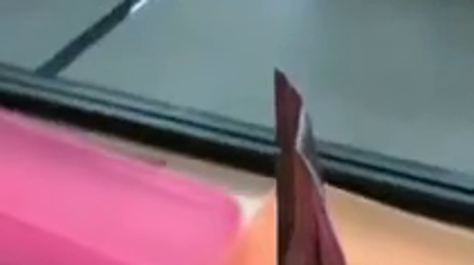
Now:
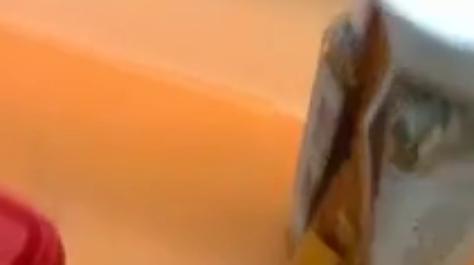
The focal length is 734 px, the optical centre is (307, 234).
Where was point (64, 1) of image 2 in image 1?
out of view
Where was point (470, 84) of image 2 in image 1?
out of view
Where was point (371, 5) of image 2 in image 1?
out of view
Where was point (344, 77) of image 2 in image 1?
out of view
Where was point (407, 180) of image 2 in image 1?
out of view
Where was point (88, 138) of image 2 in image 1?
out of view
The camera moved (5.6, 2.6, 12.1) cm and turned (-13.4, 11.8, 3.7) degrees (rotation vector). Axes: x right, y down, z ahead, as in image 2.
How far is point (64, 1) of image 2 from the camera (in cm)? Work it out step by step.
Same point in image 1: out of view, so can't triangulate
Estimated depth ≈ 26.5 cm
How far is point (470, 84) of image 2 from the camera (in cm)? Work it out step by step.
Same point in image 1: out of view, so can't triangulate
Estimated depth ≈ 13.9 cm
